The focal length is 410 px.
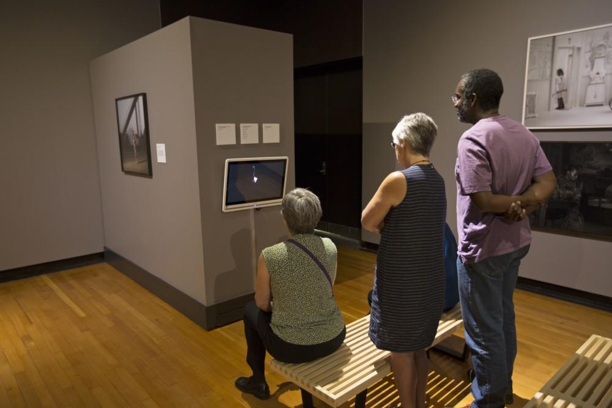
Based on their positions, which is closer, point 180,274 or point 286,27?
point 180,274

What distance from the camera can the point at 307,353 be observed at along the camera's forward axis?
204 centimetres

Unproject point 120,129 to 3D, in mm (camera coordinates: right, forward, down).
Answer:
(-1968, 4410, -794)

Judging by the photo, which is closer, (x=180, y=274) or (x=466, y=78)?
(x=466, y=78)

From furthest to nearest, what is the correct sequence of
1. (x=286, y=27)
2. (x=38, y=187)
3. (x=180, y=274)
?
(x=286, y=27)
(x=38, y=187)
(x=180, y=274)

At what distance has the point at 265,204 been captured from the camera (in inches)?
140

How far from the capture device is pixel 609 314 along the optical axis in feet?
11.8

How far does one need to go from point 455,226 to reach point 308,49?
11.5 feet

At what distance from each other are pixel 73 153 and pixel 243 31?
299 centimetres

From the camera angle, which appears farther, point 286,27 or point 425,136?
point 286,27

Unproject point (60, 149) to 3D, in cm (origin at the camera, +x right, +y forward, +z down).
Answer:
(-293, 495, -65)

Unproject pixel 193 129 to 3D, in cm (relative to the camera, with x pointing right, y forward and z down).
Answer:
(-86, 317, -57)

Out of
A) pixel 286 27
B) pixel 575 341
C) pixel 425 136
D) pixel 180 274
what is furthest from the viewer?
pixel 286 27

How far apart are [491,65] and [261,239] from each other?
2877 mm

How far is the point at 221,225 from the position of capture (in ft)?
11.1

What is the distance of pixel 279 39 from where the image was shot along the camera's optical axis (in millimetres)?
3578

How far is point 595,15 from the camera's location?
3.50 m

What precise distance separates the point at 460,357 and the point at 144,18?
5.34 metres

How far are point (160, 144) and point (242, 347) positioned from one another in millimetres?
1886

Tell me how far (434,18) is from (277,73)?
7.12ft

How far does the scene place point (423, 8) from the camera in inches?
185

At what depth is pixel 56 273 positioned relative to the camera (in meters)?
4.93

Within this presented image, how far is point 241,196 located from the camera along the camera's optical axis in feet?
11.2
